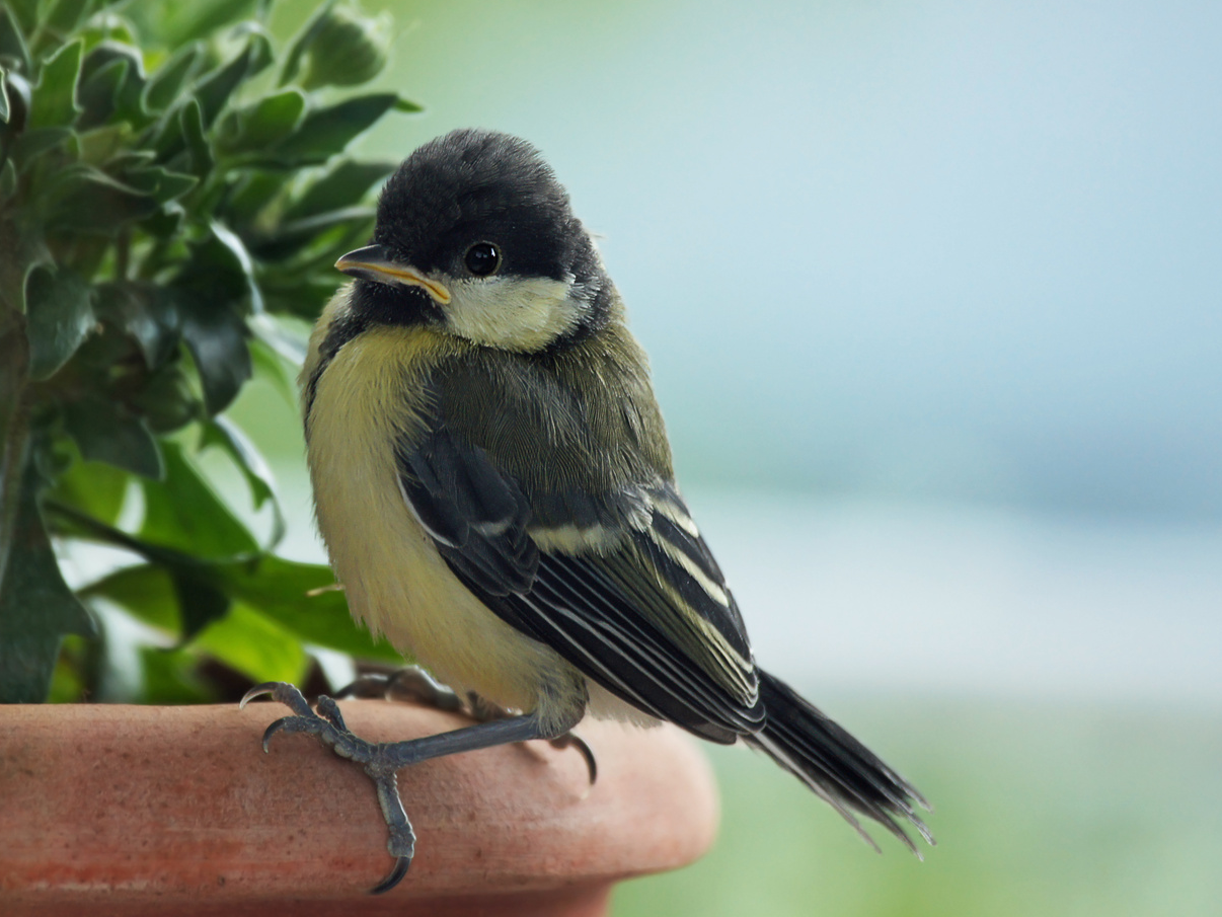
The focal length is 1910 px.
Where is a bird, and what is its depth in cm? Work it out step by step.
Location: (526, 498)
Endpoints: (381, 195), (874, 846)
Size in pixels = √((874 − 381)² + (846 − 195)²) = 817 px
Physical size ≈ 10.0 cm
Depth = focal length × physical size ÷ size in pixels = 1910 × 10.0 ÷ 817 = 23.4 cm
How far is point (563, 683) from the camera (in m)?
0.228
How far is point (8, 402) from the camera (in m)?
0.228
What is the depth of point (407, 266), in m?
0.236
